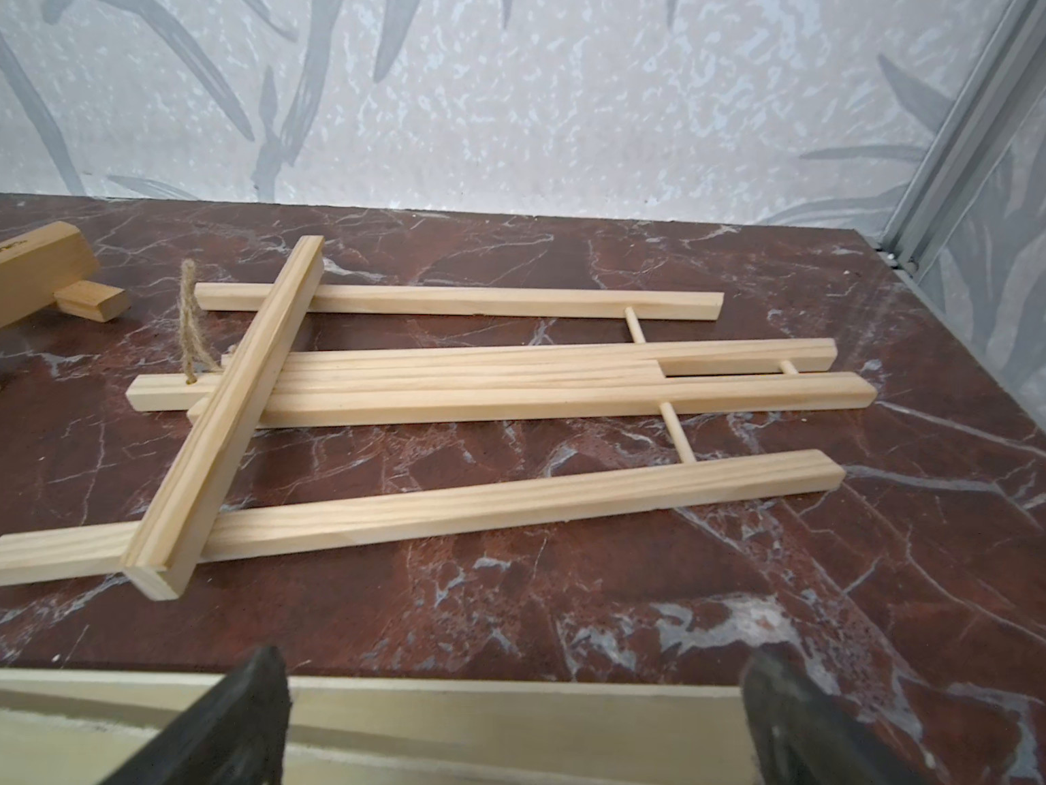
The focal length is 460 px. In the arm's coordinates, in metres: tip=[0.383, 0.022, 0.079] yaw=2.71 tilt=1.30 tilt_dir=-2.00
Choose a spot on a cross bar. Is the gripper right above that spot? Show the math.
Cross bar: pixel (227, 416)
Spot straight below the gripper: (515, 754)
Offset right in the image ≈ -0.120 m
Offset up in the image ≈ 0.100 m
Image right, in the arm's axes = (cos(yaw), sin(yaw)) = (cos(2.71), sin(2.71)) = (-0.908, 0.418)
Image up, in the arm's axes = (-sin(yaw), cos(yaw)) = (-0.418, -0.908)
Move = offset right × image right + offset up × image up = -0.120 × (-0.908, 0.418) + 0.100 × (-0.418, -0.908) = (0.067, -0.141) m
New position = tip + move = (0.383, 0.022) + (0.067, -0.141) = (0.450, -0.119) m
Distance to move = √(0.067² + (-0.141)²) = 0.156 m
Lined up (within 0.02 m)? 0.156 ≥ 0.02, so no
